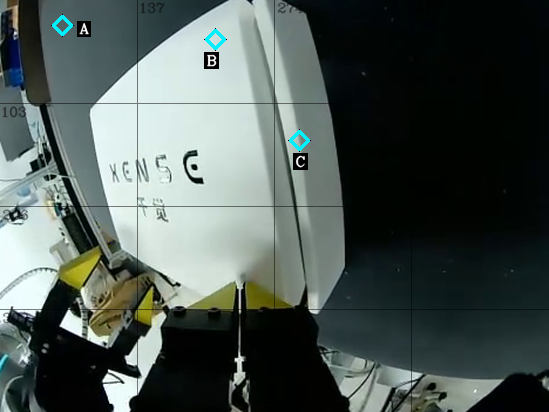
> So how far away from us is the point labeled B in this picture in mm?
Approx. 68 mm
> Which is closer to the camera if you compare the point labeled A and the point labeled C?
The point labeled C
